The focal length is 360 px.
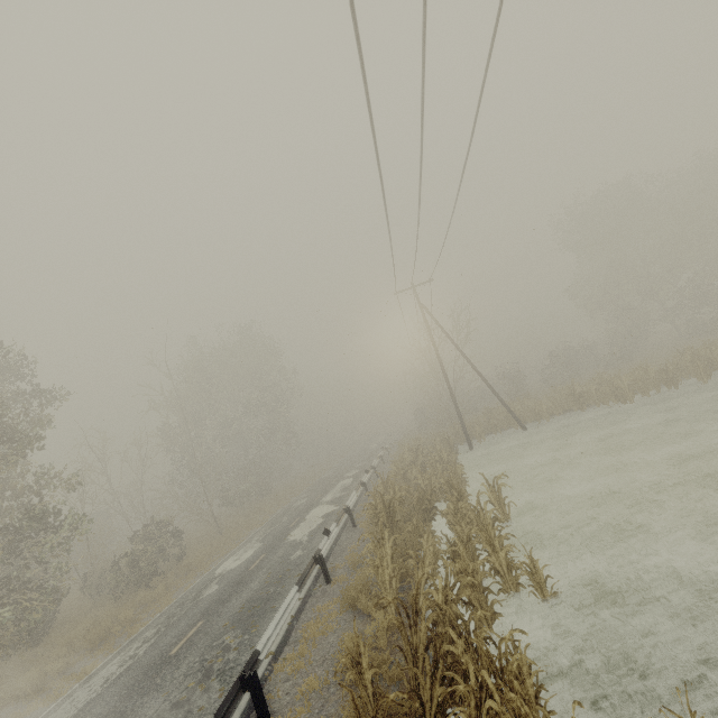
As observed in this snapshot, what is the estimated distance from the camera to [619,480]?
12.2 m

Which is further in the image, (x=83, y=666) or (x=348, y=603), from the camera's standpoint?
(x=83, y=666)

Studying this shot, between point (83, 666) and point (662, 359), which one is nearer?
point (83, 666)

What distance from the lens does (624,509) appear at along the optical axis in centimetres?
1032

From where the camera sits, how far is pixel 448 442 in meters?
23.6

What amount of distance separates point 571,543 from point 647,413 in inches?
472

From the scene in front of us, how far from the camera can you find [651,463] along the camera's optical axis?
12.5m

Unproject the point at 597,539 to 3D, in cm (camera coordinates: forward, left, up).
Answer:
(942, -626, -473)

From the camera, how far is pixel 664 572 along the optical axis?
24.1ft

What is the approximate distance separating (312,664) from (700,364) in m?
22.3

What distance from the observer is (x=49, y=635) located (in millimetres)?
16188

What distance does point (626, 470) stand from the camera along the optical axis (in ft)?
41.8

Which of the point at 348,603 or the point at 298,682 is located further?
the point at 348,603

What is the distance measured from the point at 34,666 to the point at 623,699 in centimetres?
1921

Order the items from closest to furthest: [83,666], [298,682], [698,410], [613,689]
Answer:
[613,689] < [298,682] < [83,666] < [698,410]

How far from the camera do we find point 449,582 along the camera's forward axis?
22.9ft

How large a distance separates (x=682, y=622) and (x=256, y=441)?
3416 cm

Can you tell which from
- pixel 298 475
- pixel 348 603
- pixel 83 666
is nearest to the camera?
pixel 348 603

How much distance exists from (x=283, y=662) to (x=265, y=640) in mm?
862

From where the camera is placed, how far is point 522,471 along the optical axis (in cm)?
1683
